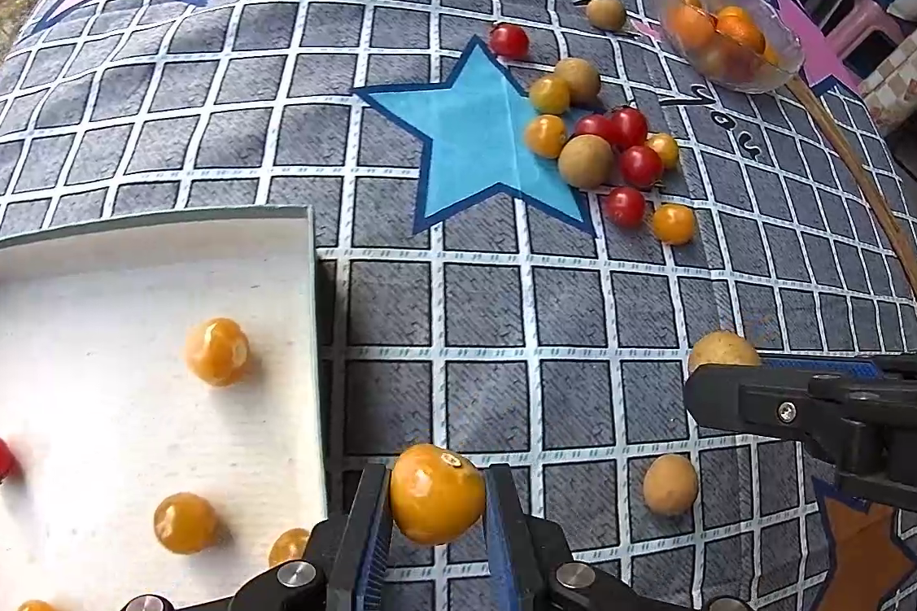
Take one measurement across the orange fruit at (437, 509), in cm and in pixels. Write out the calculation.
Real span ≈ 2.4 cm
Edges: (437, 446), (437, 546)
Apparent span = 546 − 446 = 100 px
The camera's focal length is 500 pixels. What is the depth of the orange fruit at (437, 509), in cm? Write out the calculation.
Distance = focal length × real span / apparent span = 500 × 2.4 / 100 = 12.0 cm
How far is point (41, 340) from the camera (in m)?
0.18
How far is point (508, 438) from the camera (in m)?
0.20
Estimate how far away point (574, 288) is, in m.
0.22
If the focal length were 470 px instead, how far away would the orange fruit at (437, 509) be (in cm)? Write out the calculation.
Distance = focal length × real span / apparent span = 470 × 2.4 / 100 = 11.3 cm
